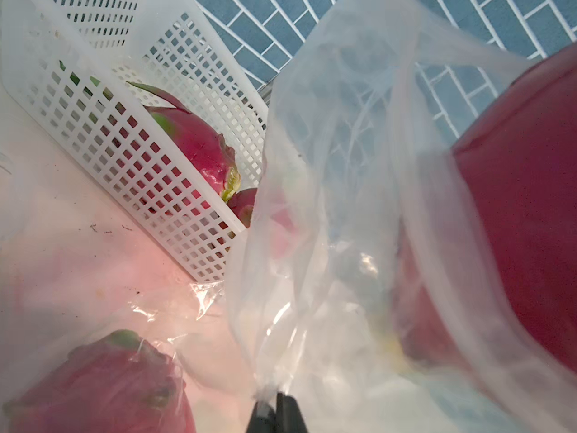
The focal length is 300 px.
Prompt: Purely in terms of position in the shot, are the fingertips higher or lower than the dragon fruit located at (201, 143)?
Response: lower

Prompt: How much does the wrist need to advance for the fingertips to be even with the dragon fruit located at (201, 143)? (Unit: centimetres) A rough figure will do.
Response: 20 centimetres

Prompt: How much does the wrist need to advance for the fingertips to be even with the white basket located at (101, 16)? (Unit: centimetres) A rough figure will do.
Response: 30 centimetres

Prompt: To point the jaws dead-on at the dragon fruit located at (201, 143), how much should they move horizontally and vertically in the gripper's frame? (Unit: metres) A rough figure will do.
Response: 0.06 metres left / 0.03 metres up

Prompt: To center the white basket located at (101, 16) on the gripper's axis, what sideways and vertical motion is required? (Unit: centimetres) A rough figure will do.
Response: 18 centimetres left / 13 centimetres up

